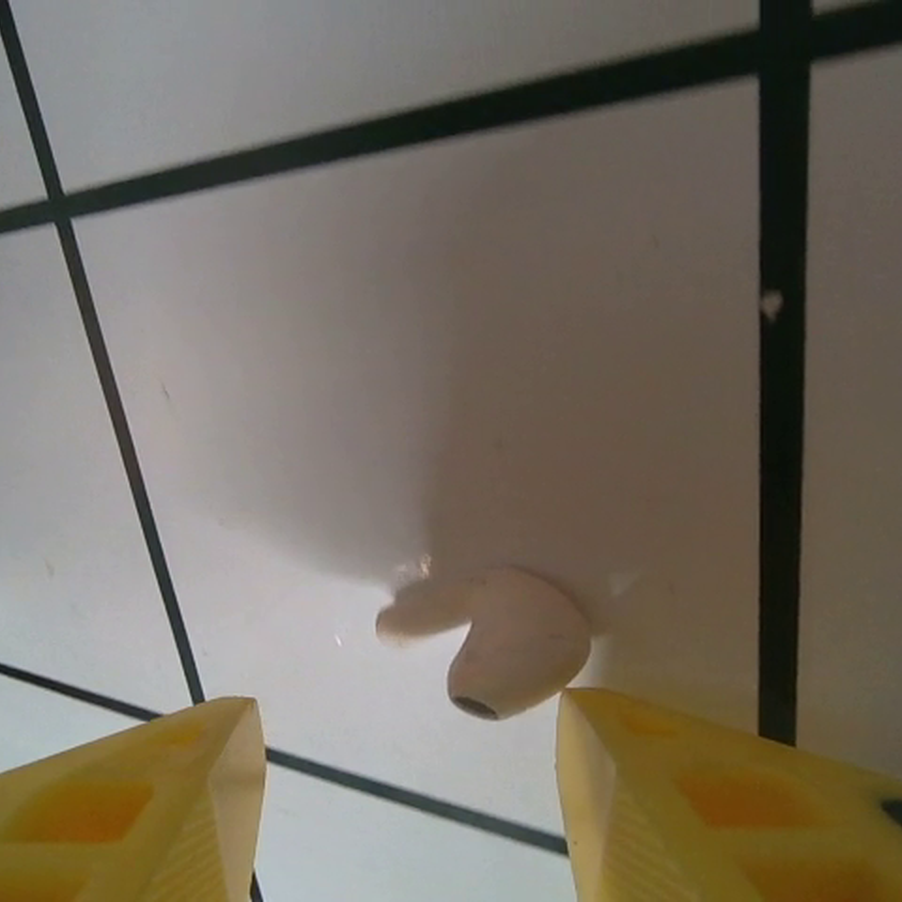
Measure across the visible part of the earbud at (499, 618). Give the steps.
Real span ~ 1.7 cm
Endpoints: (448, 676), (539, 574)
Apparent span = sqrt((539 - 448)**2 + (676 - 574)**2) = 137 px
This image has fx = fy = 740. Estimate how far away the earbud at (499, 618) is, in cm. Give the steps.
Depth = focal length * real span / apparent span = 740 * 1.7 / 137 = 9.2 cm
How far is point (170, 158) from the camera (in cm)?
10.0
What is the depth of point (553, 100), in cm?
7.3
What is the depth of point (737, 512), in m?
0.079
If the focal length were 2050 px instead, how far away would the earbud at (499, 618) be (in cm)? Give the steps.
Depth = focal length * real span / apparent span = 2050 * 1.7 / 137 = 25.4 cm
